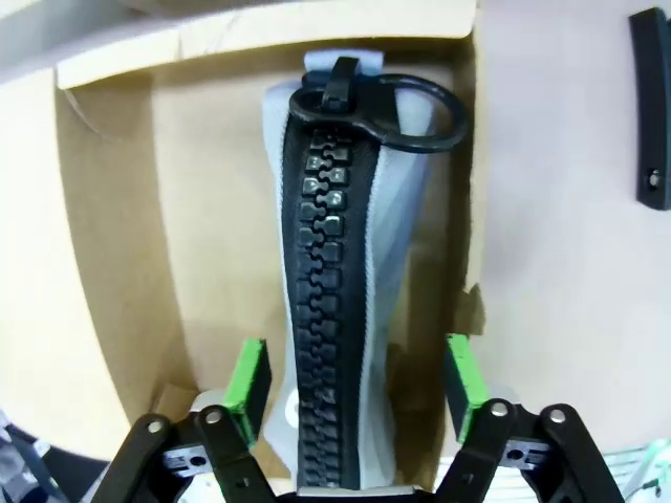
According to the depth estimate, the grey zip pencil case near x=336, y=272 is 119 millimeters from the camera.
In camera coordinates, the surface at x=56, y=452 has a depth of 1212 millimeters.
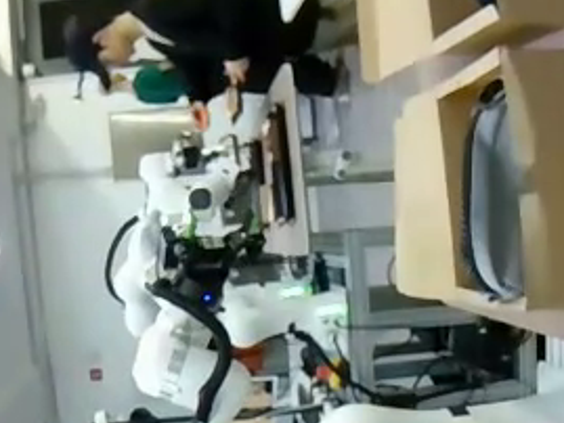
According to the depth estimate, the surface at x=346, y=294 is 2387 millimeters from the camera.
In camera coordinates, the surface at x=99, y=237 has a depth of 5825 millimeters.
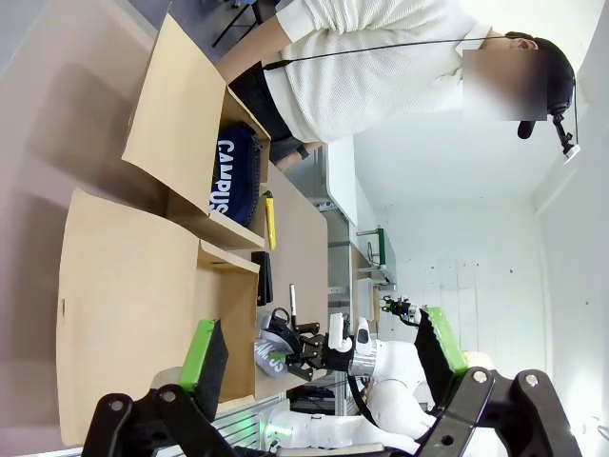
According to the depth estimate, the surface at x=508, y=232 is 3274 millimeters from the camera.
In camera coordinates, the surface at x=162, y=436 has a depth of 85 millimeters.
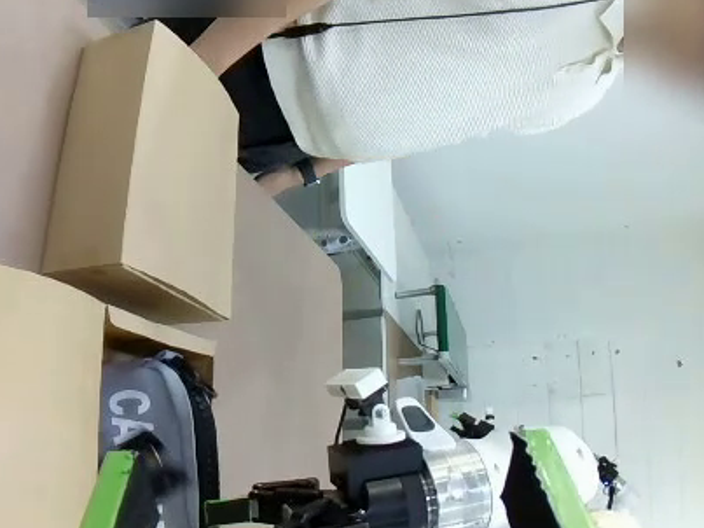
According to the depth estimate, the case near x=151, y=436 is 511 millimeters from the camera.
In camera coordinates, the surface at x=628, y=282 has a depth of 3533 millimeters.
